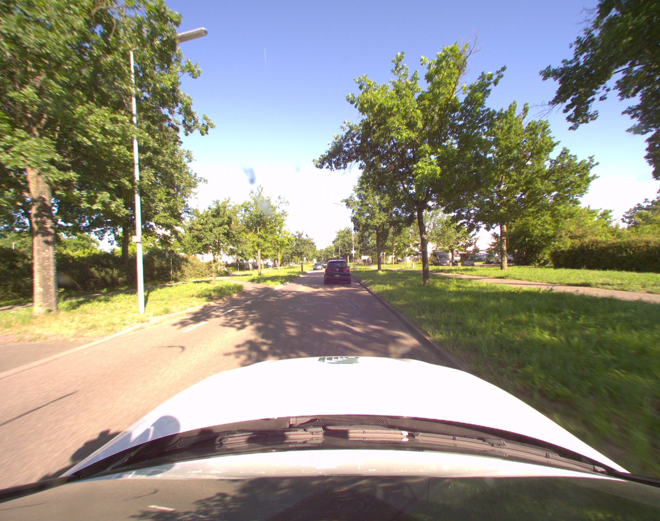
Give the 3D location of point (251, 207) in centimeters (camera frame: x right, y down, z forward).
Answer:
(-755, -507, 2444)

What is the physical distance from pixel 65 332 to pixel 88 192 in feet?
12.7

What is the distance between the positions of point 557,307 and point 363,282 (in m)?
11.2

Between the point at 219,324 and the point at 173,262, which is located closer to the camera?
the point at 219,324

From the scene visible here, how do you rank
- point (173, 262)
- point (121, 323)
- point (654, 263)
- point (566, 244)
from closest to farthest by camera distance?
point (121, 323), point (654, 263), point (566, 244), point (173, 262)

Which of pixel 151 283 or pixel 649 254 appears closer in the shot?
pixel 649 254

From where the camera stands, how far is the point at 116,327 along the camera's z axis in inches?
263

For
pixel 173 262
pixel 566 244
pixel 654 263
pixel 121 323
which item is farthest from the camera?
pixel 173 262

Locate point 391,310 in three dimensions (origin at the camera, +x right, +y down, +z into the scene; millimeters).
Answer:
(1890, 1509, 7628)

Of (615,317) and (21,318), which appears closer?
(615,317)

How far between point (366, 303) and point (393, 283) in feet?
14.9

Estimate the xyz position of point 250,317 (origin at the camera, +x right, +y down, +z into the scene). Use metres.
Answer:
(-2.34, 1.64, 7.45)

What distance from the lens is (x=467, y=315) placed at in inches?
204

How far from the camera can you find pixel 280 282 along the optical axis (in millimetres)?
18037

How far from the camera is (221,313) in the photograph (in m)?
8.61

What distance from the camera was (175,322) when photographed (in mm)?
7568

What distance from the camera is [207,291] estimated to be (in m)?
13.4

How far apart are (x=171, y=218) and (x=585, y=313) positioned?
23049mm

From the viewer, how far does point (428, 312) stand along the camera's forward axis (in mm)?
6125

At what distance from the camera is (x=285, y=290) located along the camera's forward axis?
1457cm

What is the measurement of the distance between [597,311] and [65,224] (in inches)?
905

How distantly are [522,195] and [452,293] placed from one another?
583 inches

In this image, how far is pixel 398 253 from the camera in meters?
66.9
